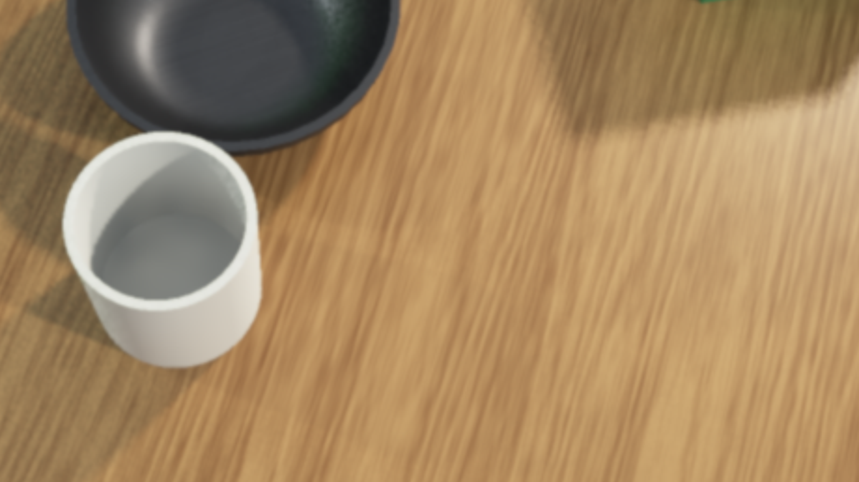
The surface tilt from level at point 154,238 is 0 deg.
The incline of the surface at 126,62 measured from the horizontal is 43 deg.
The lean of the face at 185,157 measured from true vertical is 1 deg.
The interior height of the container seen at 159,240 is 5.1 cm.
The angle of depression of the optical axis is 67 deg.
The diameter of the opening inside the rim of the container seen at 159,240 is 4.8 cm.
